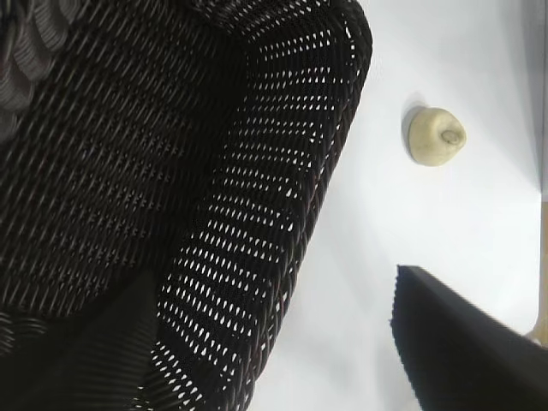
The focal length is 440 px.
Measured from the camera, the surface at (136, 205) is 0.313 meters away.
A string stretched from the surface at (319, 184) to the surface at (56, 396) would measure 0.233 meters.
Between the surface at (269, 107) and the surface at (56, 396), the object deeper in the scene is the surface at (269, 107).
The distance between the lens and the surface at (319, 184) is 0.287 meters.
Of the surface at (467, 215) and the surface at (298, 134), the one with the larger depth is the surface at (467, 215).
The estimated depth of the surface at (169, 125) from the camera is 0.324 meters.
